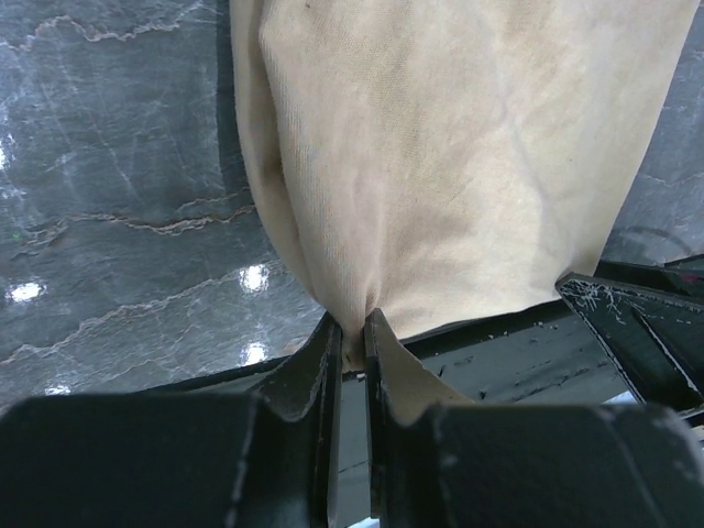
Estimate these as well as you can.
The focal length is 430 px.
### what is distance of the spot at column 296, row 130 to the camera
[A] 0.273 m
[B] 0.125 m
B

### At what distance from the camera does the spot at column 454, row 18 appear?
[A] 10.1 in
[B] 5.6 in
B

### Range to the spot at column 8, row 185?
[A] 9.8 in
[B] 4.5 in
B

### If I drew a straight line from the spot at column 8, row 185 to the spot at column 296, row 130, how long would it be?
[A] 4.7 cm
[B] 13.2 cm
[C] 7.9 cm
C

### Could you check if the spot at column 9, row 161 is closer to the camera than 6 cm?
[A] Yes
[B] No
B

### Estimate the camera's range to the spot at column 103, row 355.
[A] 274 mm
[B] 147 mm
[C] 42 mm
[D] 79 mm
B

